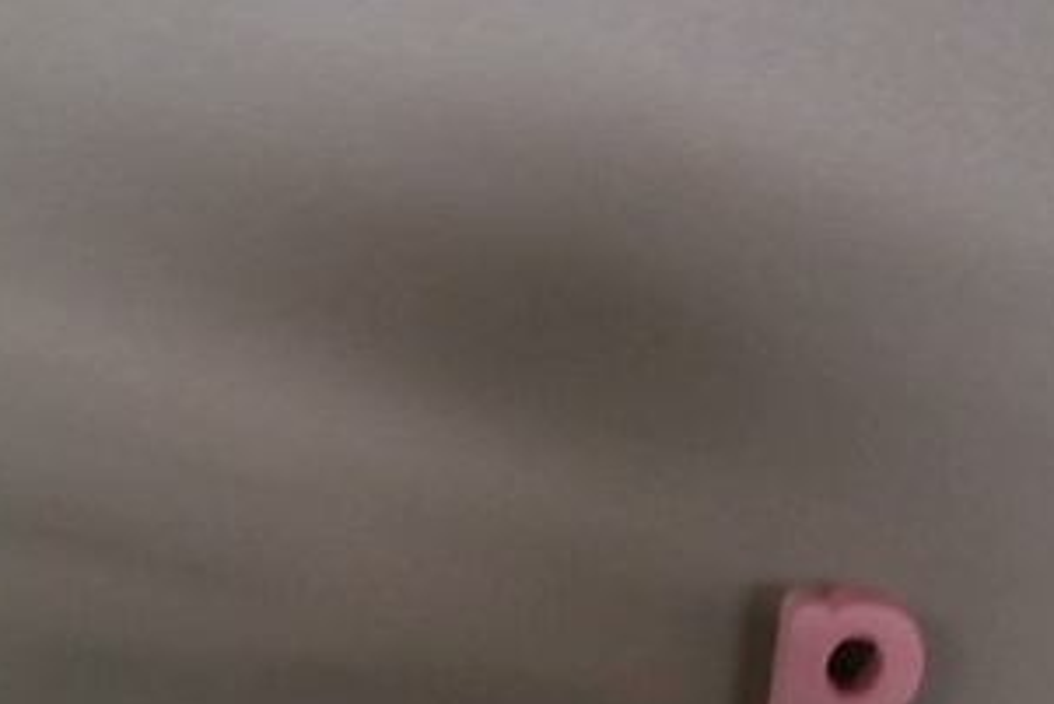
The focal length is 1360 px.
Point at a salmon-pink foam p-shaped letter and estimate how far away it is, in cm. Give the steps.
Position in the image: (845, 646)
Endpoints: (772, 677), (922, 677)
Span in pixels = 922 - 772 = 150 px
True span ~ 2.7 cm
Distance from the camera = focal length * true span / span in pixels = 1360 * 2.7 / 150 = 24.5 cm
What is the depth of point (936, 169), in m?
0.222
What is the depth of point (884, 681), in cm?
24.4
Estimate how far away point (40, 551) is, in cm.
23.4
